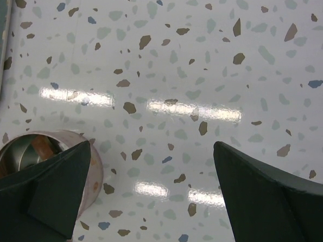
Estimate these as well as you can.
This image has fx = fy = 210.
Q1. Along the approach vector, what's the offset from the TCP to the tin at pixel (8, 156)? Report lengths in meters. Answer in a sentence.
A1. In the gripper's forward direction, the gap from the tips to the tin at pixel (8, 156) measures 0.067 meters.

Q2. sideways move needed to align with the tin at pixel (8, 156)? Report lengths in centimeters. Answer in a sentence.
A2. The horizontal offset in the image from the tool tip to the tin at pixel (8, 156) is 20.0 centimeters to the left.

